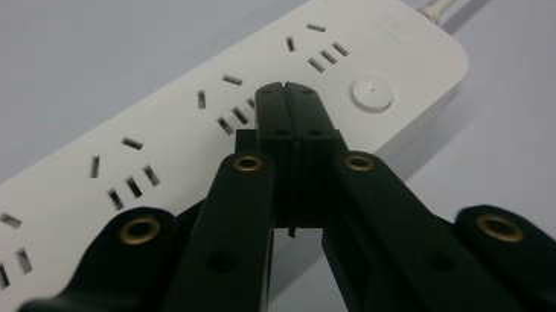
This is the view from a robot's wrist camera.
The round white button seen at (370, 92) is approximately 0.6 inches in width.
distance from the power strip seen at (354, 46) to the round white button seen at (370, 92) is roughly 1.0 inches
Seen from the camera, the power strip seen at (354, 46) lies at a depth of 5.2 inches.
